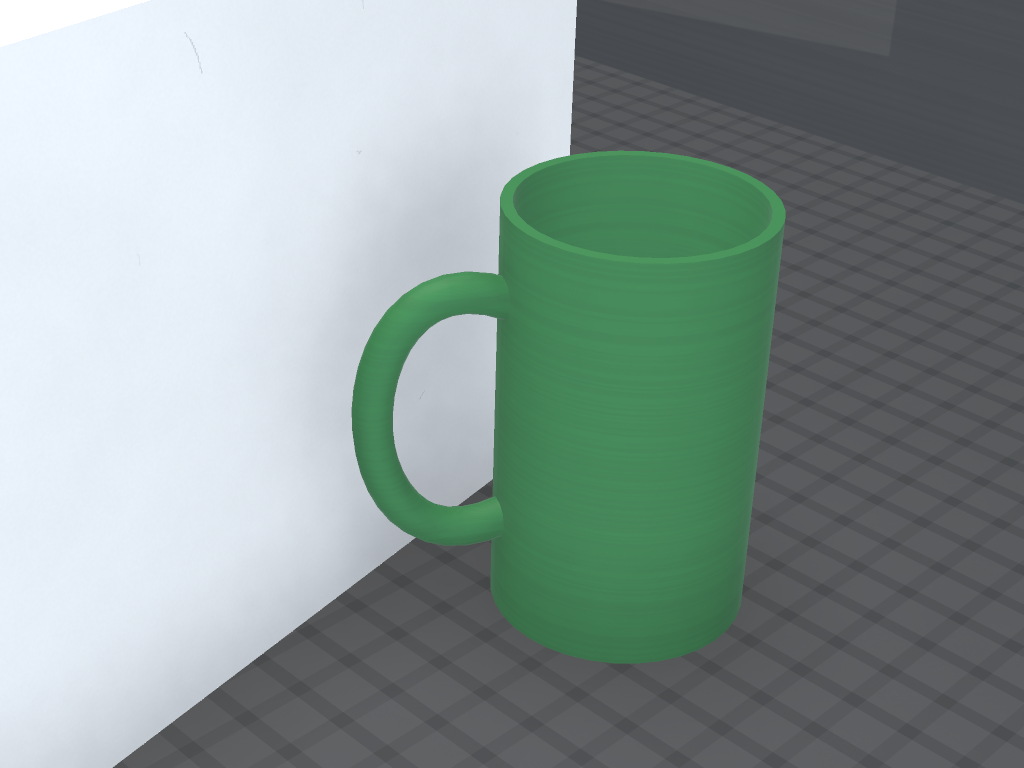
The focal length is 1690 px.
The spot at <569, 393> — depth? Measure in meters. Digits only.
Answer: 0.388
distance the spot at <605, 162> and the mug at <605, 400>
Measure in meters. Digits only.
Answer: 0.070
How far apart, point to point, are the spot at <950, 440> and the spot at <569, 393>? Measure in meters. Digits only.
Answer: 0.180
Q: distance between the spot at <876, 105> and the spot at <270, 476>? Measure in meters. Digits only.
Answer: 0.469
Camera distance of the mug at <605, 400>? Measure in meters. Digits only.
Answer: 0.385
